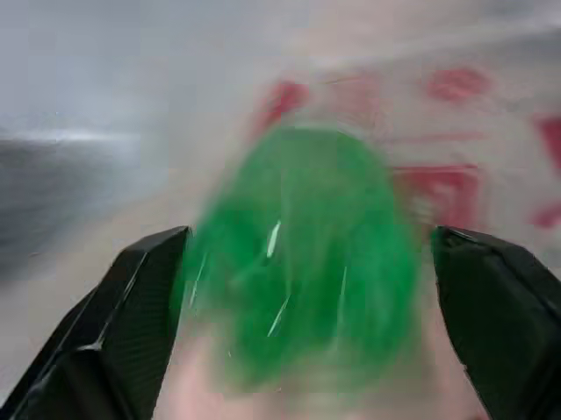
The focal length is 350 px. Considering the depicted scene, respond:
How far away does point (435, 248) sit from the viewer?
0.097 meters

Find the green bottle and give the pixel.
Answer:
(303, 254)

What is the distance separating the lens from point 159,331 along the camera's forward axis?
7.6 centimetres

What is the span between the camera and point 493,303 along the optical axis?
72 mm

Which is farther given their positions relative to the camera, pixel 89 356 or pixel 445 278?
pixel 445 278

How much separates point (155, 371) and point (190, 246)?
34 millimetres

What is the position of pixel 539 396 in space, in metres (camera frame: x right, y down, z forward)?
(0.047, 0.034, 0.062)

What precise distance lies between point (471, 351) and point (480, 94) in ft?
0.418

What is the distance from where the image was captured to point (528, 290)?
6.5cm

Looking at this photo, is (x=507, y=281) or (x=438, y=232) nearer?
(x=507, y=281)

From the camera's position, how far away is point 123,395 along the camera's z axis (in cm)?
6.3

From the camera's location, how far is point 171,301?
0.083m

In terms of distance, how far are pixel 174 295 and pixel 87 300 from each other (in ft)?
0.073

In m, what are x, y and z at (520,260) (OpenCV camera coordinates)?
(0.049, 0.011, 0.071)

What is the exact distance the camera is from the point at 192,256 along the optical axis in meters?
0.098

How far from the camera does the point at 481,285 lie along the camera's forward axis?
0.075 metres
